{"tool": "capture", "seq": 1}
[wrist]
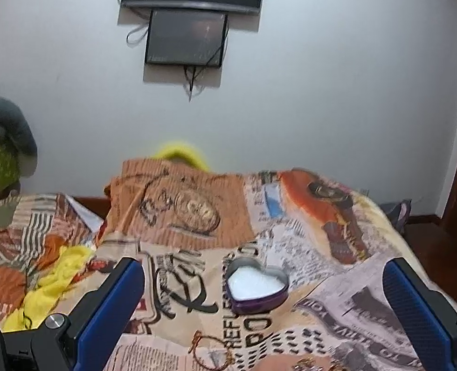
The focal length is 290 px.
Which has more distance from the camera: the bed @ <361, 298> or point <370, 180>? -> point <370, 180>
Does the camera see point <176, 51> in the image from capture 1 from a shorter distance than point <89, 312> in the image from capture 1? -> nope
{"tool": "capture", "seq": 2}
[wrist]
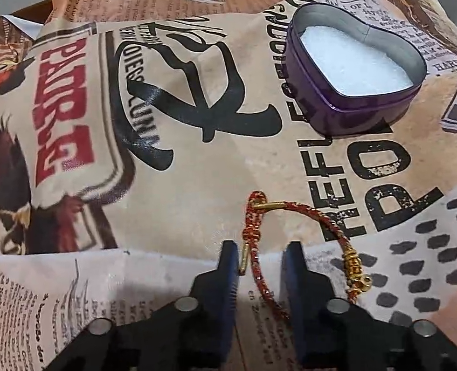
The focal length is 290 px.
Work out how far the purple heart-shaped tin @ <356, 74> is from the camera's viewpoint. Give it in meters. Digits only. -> 0.15
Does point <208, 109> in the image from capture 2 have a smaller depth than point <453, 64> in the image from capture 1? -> yep
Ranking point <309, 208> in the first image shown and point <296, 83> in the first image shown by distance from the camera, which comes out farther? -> point <296, 83> in the first image shown
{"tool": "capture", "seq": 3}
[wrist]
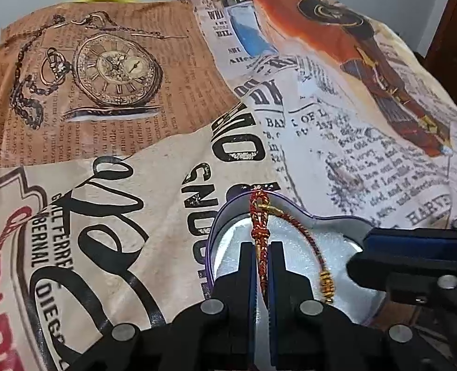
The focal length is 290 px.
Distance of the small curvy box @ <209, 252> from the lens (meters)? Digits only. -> 0.15
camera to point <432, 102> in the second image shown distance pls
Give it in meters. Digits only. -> 0.16
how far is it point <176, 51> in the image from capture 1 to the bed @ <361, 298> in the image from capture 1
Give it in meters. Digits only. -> 1.33
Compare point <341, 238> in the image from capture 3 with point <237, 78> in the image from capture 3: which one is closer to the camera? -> point <341, 238> in the image from capture 3
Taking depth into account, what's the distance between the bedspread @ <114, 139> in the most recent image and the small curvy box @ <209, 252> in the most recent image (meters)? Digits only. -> 0.22
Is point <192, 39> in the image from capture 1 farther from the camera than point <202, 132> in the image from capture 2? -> yep
